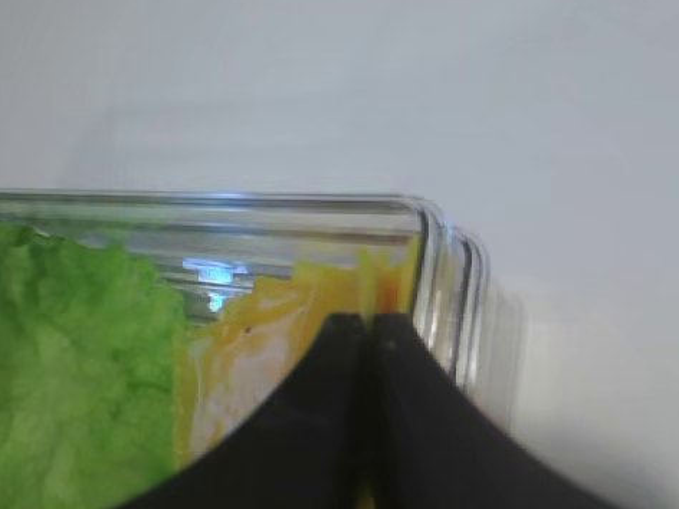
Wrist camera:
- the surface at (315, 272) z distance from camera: 8 inches
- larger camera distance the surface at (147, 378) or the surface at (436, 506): the surface at (147, 378)
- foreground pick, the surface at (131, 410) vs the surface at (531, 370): the surface at (531, 370)
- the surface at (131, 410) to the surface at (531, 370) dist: 5 inches
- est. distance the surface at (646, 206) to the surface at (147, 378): 6 inches
